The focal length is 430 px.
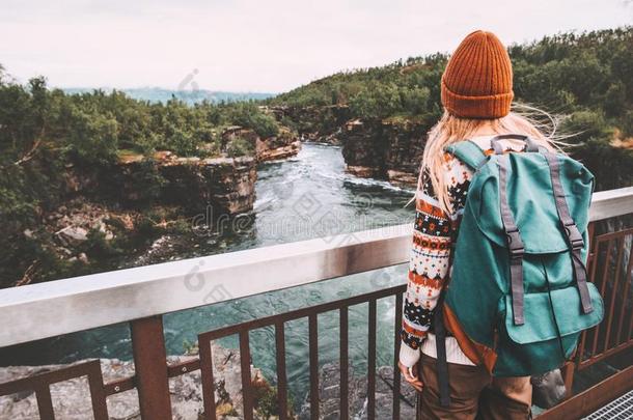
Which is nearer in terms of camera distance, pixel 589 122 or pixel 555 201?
pixel 555 201

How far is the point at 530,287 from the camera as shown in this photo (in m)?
0.92

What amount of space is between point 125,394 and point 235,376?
51.8 inches

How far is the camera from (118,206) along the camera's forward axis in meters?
23.0

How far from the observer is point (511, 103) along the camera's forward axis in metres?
1.12

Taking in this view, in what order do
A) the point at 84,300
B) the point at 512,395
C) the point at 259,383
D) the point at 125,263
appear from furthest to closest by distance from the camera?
the point at 125,263 > the point at 259,383 > the point at 512,395 > the point at 84,300

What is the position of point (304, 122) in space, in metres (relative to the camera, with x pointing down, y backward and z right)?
(-11.09, -54.31, -1.52)

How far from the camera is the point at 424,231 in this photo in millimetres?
1031

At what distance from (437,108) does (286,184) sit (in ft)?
36.7

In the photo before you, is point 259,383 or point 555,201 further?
point 259,383

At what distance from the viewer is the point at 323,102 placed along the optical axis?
177 feet

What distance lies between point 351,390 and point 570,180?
5.73m

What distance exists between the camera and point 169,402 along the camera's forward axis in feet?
3.59

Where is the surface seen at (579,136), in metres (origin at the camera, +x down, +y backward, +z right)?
(-2.72, -15.73, 9.70)

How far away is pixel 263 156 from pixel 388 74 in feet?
68.9

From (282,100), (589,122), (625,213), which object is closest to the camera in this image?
(625,213)

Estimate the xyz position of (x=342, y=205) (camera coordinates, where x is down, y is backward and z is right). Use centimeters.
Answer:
(-23, -2380, 148)

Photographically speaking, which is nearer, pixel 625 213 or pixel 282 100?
pixel 625 213

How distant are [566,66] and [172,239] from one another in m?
21.6

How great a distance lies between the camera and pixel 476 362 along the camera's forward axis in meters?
1.04

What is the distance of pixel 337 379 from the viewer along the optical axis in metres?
6.18

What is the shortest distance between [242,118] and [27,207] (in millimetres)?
18775

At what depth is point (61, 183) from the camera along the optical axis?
2169 cm
